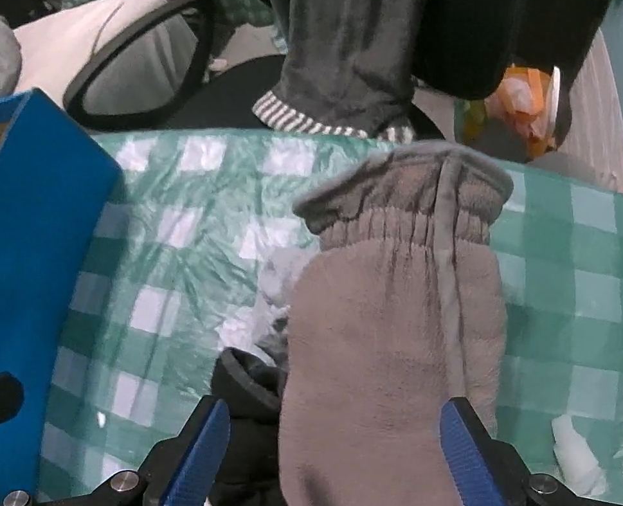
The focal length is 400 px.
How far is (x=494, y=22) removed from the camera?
30.8 centimetres

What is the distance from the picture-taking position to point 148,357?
23.6cm

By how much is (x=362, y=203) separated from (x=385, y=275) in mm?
30

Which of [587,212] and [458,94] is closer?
[587,212]

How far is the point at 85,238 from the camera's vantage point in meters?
0.28

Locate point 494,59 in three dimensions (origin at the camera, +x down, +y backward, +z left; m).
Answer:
(-0.201, -0.336, -0.178)

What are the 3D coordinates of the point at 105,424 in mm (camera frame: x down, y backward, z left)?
(111, -225, 143)

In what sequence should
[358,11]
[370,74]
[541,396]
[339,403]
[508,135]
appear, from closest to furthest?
1. [339,403]
2. [541,396]
3. [508,135]
4. [358,11]
5. [370,74]

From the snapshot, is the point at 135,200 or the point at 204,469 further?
the point at 135,200

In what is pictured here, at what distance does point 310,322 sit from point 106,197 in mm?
230

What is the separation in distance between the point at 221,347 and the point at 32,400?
16.0 cm

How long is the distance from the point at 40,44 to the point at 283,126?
1.12 meters

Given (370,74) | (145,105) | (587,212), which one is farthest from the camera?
(145,105)

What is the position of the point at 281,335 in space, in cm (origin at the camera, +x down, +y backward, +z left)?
(3.8, -18.0, 1.4)

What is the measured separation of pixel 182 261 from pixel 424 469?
0.641ft

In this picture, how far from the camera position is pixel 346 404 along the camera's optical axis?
0.459ft

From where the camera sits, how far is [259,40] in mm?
1382

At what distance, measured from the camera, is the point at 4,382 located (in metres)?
0.11

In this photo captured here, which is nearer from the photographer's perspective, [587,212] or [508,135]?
[587,212]

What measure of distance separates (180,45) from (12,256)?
1133 millimetres

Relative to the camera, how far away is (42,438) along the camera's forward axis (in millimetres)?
230

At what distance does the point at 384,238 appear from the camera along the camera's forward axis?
14.5cm

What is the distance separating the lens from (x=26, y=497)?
0.190ft
